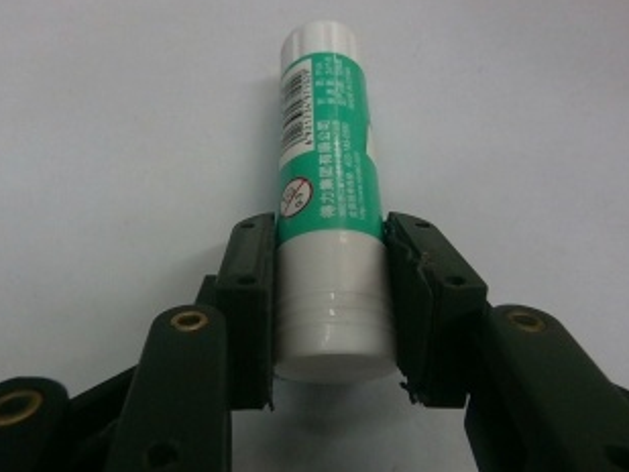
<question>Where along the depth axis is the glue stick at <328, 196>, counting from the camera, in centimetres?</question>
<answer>8.5 centimetres</answer>
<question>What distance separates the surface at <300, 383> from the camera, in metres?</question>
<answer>0.103 metres</answer>
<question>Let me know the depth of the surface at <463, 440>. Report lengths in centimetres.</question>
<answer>9.9 centimetres</answer>
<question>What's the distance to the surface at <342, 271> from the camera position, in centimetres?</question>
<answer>7.9 centimetres</answer>
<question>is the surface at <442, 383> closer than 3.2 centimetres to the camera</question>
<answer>nope</answer>
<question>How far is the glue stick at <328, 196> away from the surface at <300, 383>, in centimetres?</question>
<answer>4.6 centimetres</answer>
